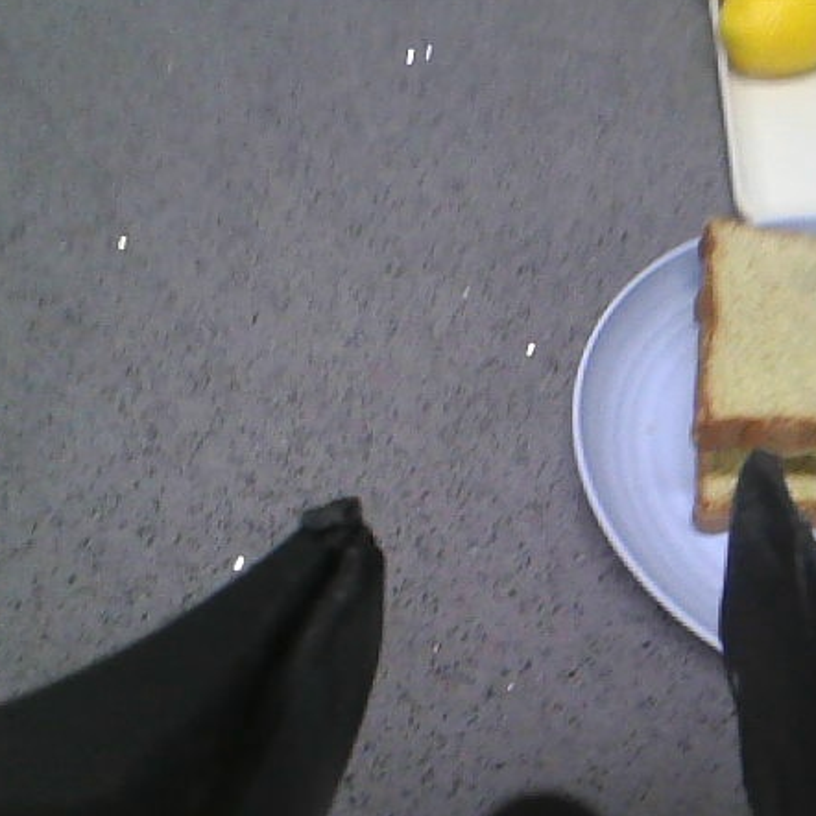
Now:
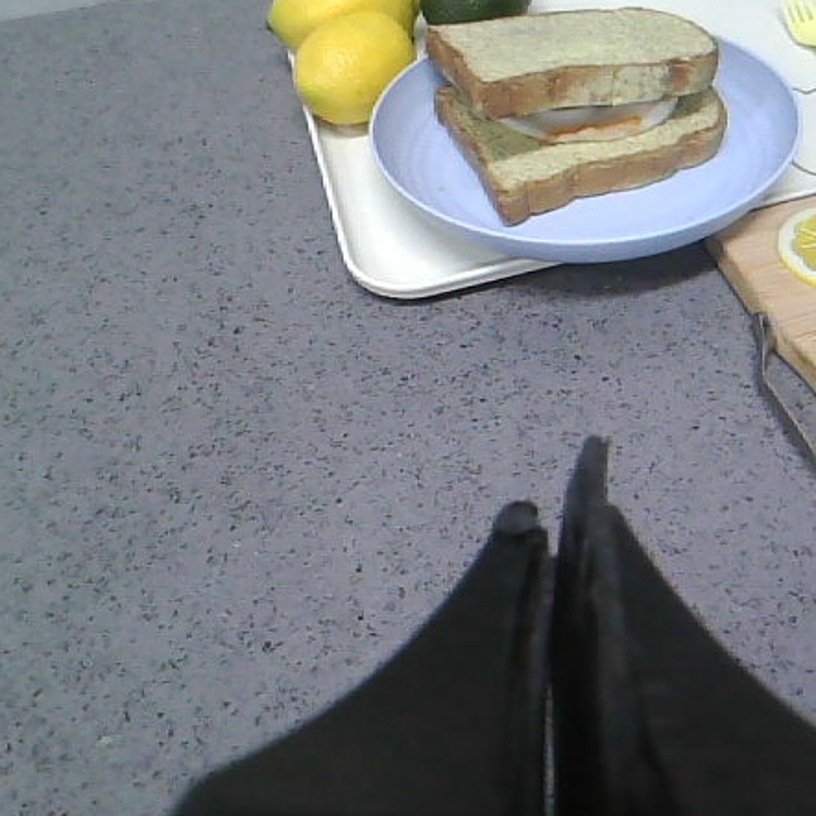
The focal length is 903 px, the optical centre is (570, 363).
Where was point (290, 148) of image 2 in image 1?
[696, 80]
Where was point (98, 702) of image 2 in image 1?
[464, 526]
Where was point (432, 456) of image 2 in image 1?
hidden
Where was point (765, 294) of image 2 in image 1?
out of view
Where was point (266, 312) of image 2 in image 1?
[649, 230]
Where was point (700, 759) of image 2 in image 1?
on the gripper
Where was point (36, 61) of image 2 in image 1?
out of view
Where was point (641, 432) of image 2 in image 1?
out of view
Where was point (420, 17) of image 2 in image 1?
out of view
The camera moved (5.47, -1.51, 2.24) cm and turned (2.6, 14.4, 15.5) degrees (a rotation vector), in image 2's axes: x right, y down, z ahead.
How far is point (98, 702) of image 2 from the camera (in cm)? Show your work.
Same point in image 1: (464, 526)
Lens distortion: small
With the camera's turn undone = (464, 526) rotated by (-2.6, -14.4, -15.5) degrees = (280, 635)
Disparity in x = 280 - 98 = 182 px
Pixels from centre = 280 - 570 = -290 px
Depth = (focal length * move right - pixels from centre * move ahead) / disparity = (903 * 5.47 - (-290) * 2.24) / 182 = (4939.41 - (-649.6)) / 182 = 5589.01 / 182 = 30.7 cm
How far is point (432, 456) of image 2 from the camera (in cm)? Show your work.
Same point in image 1: hidden, so can't triangulate
Depth ~ 38.0 cm
